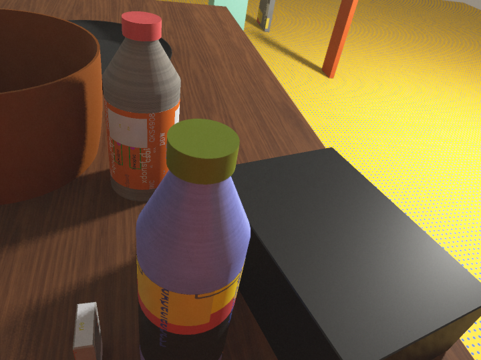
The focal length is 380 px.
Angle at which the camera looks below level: 38 deg
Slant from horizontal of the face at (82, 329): 0 deg
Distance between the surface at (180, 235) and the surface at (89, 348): 95 millimeters
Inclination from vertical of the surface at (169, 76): 31 deg
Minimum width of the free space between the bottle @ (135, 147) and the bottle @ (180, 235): 123 millimeters
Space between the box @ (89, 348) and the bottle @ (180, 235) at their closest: 24 millimeters
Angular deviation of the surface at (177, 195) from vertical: 24 deg
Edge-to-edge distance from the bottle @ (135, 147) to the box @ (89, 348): 144 millimeters
